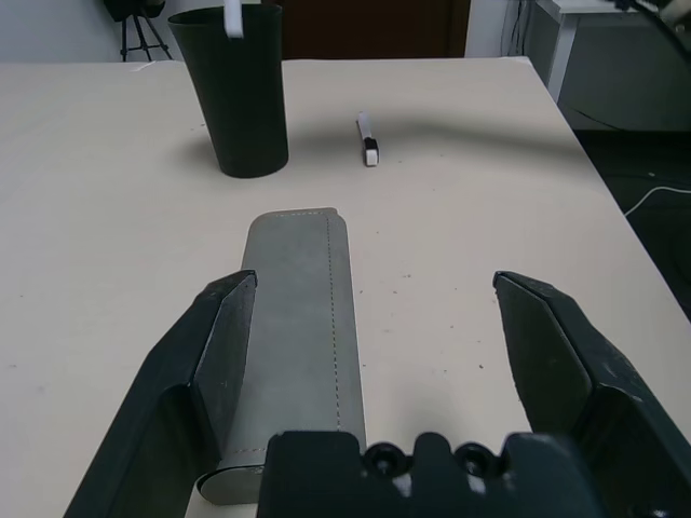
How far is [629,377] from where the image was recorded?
0.076m

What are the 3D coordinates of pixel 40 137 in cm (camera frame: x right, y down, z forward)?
(-31.9, -12.7, 43.9)

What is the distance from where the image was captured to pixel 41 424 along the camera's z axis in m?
0.177

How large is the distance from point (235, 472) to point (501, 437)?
0.323 feet

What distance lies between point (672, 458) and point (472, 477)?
32 millimetres

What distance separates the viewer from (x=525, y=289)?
104 millimetres

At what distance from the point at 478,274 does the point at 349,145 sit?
201 mm

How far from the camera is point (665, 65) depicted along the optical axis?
162.9 centimetres

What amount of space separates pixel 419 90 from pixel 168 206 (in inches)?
12.93

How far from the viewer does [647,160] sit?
5.557ft

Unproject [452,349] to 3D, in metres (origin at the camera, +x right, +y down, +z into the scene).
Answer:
(0.049, 0.042, 0.198)

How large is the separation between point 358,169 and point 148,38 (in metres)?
2.271

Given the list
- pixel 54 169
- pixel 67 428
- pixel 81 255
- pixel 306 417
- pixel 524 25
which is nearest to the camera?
pixel 306 417

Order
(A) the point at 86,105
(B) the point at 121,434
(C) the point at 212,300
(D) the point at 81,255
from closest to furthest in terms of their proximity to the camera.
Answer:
(B) the point at 121,434, (C) the point at 212,300, (D) the point at 81,255, (A) the point at 86,105

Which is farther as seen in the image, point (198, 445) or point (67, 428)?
point (67, 428)

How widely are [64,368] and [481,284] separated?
0.699ft

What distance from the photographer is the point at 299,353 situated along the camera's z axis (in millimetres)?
168

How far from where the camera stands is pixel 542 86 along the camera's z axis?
0.492 meters

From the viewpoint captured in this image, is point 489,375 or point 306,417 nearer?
point 306,417

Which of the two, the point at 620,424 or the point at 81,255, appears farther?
the point at 81,255

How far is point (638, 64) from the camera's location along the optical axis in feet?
5.390

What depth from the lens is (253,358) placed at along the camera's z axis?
0.167m

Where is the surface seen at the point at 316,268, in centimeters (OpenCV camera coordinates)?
(-1.5, 0.4, 20.9)
